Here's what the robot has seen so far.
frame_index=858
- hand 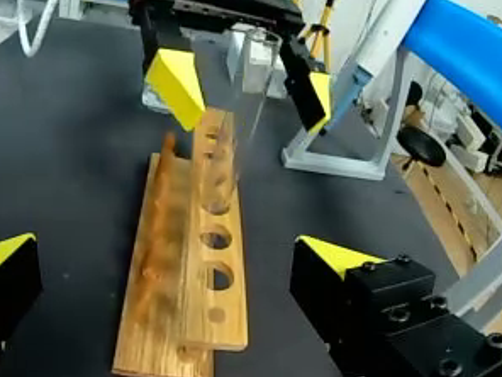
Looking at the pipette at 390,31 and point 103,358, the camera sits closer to point 103,358.
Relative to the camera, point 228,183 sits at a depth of 0.233 m.
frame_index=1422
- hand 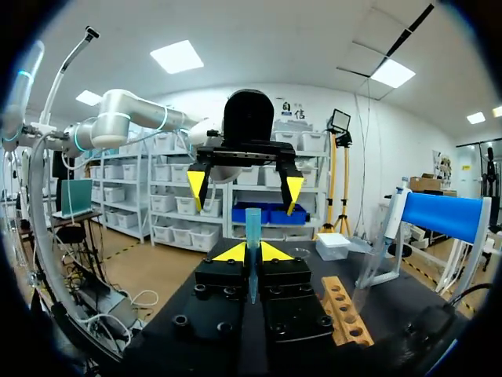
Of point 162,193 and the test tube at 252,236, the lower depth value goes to the test tube at 252,236.
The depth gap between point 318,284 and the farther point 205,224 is 1.803 m.
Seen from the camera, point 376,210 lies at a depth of 2.236 m.
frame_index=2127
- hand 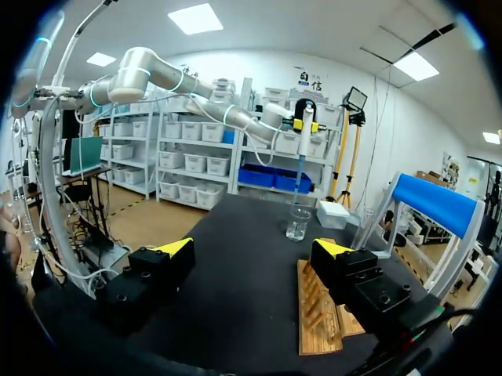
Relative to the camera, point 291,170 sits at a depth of 2.387 m.
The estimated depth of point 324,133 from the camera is 1.619 m.
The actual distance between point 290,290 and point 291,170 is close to 2.200 m.
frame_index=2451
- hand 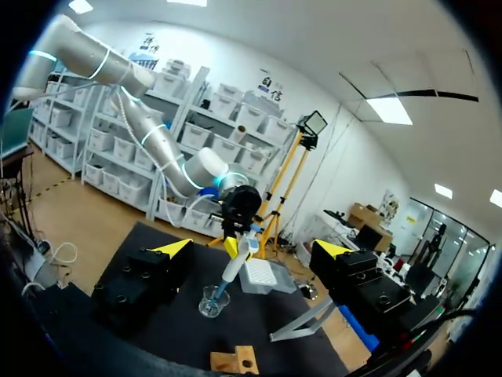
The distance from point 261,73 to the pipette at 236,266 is 2.371 m.
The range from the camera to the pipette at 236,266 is 0.294 m.
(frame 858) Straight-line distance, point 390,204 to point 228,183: 0.323 m.
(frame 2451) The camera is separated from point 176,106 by 1.769 m.
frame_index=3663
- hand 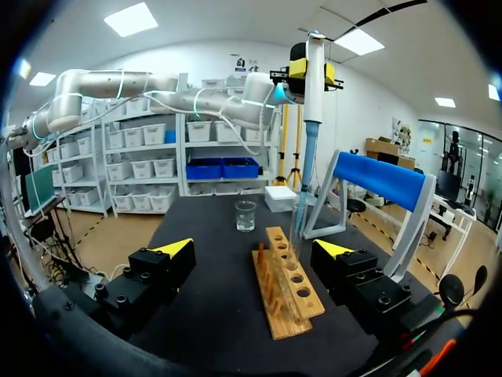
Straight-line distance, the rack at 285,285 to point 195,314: 0.178 m.
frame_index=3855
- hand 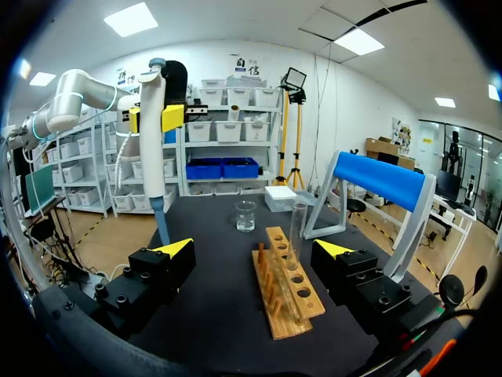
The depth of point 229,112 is 1.603 m.
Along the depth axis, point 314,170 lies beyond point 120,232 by 1.230 m.
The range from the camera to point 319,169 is 2.729 m.
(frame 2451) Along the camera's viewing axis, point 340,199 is 2.832 m out.
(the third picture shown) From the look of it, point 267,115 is 0.631 m from the camera.
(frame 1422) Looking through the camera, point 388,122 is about 2.185 m away.
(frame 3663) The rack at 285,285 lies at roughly 0.229 m from the camera.
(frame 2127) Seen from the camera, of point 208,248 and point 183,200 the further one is point 183,200.
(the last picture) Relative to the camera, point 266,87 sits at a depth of 2.176 m.
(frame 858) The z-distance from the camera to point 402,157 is 2.392 m.
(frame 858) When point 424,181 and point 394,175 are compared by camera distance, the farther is point 424,181.
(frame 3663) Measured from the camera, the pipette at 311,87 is 0.166 m away.
